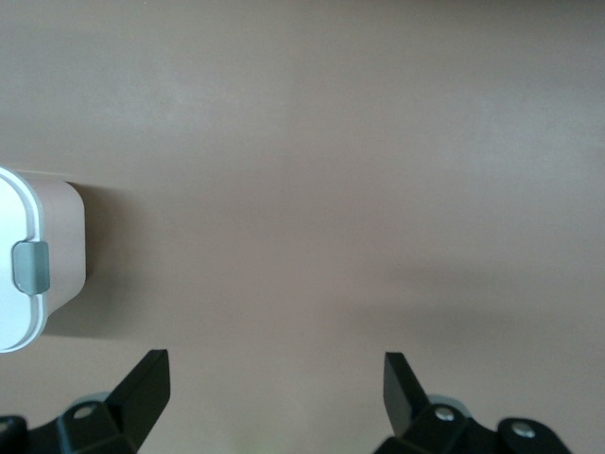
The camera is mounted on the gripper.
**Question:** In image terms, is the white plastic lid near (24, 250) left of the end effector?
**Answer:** yep

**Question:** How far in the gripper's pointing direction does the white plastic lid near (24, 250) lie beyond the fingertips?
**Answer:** Roughly 272 millimeters.

